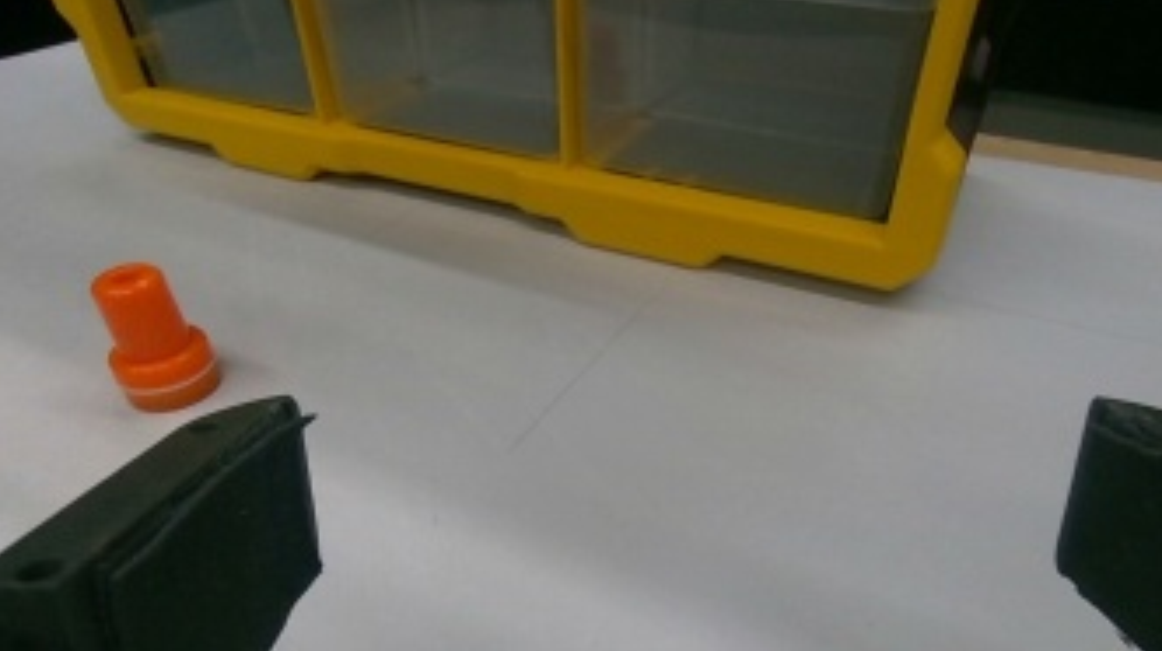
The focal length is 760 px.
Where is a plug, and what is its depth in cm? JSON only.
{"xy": [152, 344], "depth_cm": 20.5}
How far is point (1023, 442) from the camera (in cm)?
20.9
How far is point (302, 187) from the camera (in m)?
0.340
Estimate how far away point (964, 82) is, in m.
0.221
